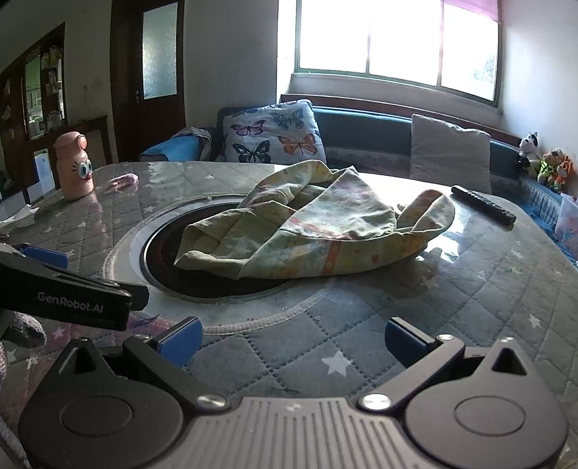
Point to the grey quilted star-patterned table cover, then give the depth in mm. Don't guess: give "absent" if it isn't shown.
(464, 292), 268mm
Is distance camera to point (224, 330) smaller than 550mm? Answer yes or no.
yes
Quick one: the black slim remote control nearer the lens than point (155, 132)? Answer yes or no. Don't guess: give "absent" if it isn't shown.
yes
